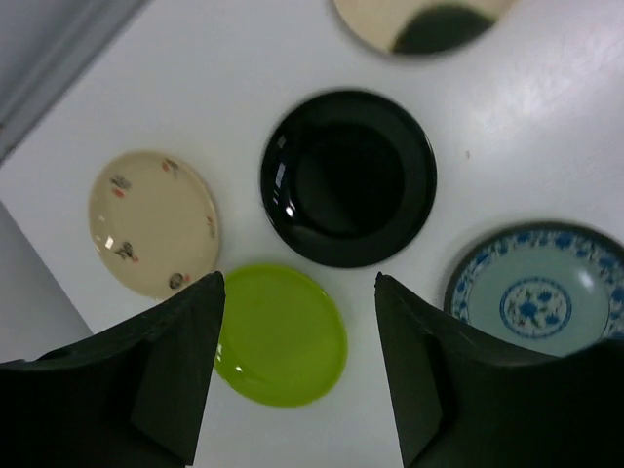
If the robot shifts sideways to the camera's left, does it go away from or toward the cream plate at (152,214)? toward
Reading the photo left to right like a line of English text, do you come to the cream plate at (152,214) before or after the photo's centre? before
